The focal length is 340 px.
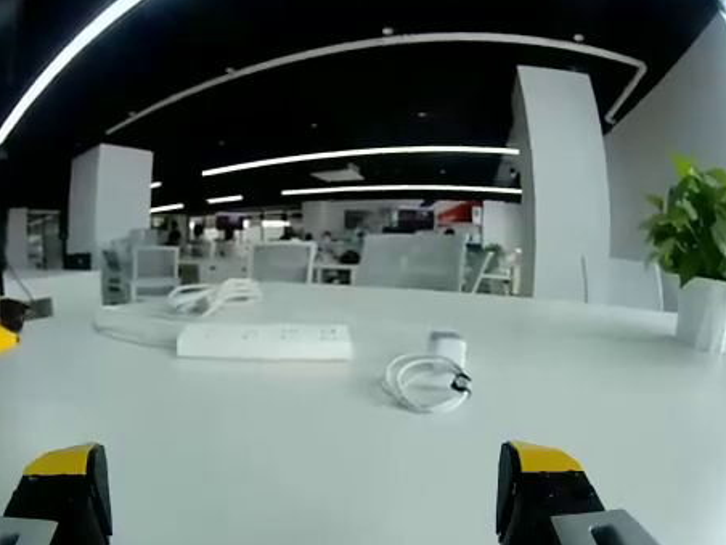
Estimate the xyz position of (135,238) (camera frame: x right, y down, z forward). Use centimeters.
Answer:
(-303.7, -52.8, 383.5)

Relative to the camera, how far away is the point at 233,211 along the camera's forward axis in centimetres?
501.4

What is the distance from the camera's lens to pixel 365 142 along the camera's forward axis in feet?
15.35

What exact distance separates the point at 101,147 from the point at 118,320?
5228 millimetres

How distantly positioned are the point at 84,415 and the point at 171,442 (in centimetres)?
9.1

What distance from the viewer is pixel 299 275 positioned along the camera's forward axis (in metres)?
2.25

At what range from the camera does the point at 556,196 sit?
8.521 feet

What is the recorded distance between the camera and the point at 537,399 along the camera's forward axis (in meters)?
0.28

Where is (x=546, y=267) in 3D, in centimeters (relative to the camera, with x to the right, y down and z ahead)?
(163.2, -7.5, 267.8)

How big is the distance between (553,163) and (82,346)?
325.0 centimetres

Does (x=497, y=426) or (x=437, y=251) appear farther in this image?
(x=437, y=251)

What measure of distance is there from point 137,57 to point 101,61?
1.320ft

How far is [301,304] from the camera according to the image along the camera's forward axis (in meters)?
0.74

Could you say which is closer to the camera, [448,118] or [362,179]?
[448,118]

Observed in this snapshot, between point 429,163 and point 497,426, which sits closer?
point 497,426

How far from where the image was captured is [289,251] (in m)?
2.20

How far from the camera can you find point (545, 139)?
2560 mm

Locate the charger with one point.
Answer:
[431, 375]
